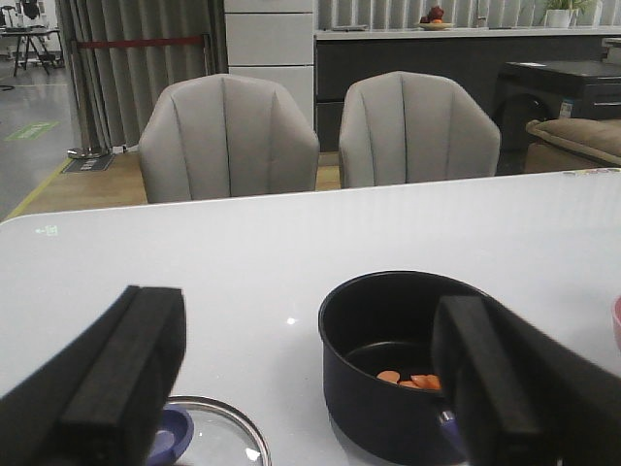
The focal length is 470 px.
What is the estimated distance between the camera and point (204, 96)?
133.7 centimetres

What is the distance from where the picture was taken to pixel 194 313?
0.57m

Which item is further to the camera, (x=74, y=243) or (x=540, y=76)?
(x=540, y=76)

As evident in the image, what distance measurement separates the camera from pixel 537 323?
546 millimetres

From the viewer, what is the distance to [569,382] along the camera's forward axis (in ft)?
0.24

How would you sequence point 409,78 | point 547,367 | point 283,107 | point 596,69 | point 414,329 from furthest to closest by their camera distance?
point 596,69
point 409,78
point 283,107
point 414,329
point 547,367

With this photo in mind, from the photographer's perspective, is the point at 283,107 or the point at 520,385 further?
the point at 283,107

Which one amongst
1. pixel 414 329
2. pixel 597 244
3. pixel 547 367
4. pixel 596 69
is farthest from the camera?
pixel 596 69

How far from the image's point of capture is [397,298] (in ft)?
1.60

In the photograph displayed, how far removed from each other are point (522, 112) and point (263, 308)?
6.474 ft

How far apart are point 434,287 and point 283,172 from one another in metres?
0.92

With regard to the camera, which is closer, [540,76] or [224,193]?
[224,193]

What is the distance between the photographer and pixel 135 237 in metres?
0.77

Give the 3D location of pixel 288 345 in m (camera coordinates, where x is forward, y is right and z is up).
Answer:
(0.515, -0.024, -0.145)

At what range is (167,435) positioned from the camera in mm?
353

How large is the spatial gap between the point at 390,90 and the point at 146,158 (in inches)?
28.43

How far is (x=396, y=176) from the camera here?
4.736 feet

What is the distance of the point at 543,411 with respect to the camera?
0.08m

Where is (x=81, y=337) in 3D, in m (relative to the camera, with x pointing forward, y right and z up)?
(0.084, -0.040, -0.022)

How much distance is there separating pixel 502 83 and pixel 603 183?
1.51 meters

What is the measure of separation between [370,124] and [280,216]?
627mm

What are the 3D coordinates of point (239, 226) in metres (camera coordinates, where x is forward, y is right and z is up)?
(0.807, -0.123, -0.026)

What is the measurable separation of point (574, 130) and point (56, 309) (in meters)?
1.73
